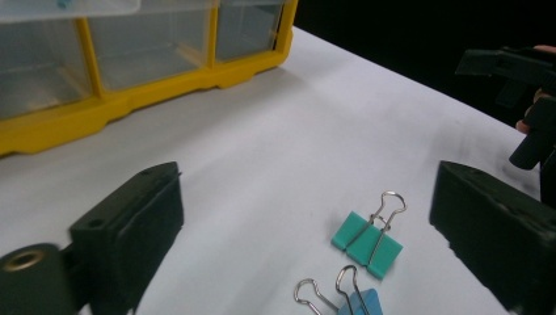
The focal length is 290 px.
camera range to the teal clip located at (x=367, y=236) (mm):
200
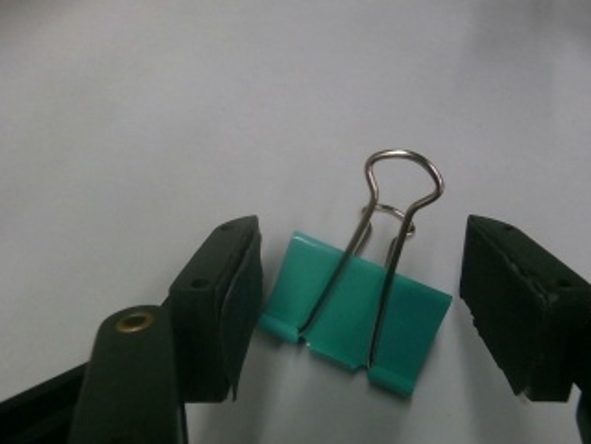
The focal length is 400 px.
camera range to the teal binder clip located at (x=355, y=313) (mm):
99
